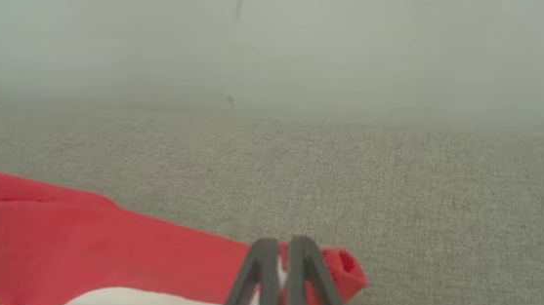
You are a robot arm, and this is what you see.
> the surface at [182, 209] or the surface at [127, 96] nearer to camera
The surface at [182, 209]
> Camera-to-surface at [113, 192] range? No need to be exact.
10 inches
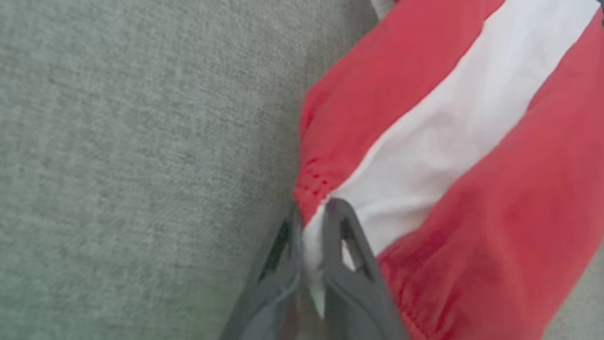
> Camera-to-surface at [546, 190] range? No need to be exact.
6 inches
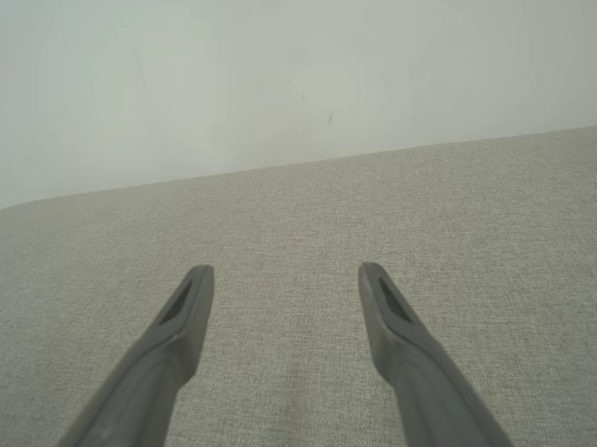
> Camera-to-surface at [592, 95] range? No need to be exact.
18 inches
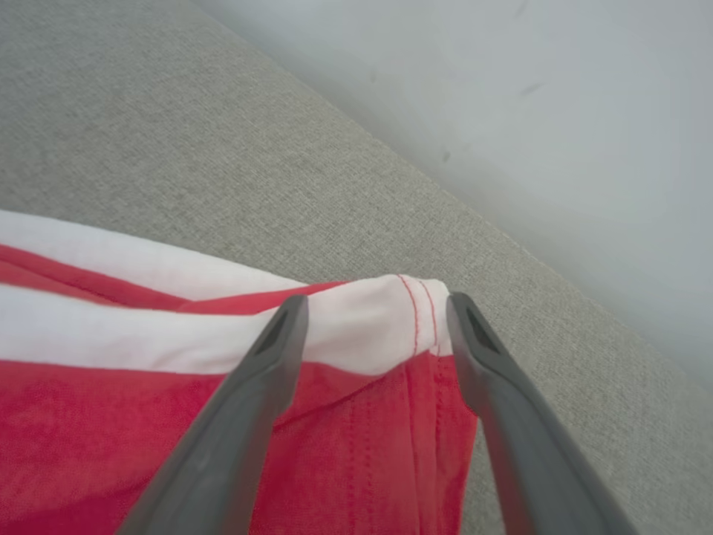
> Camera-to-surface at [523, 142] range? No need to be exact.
10 inches
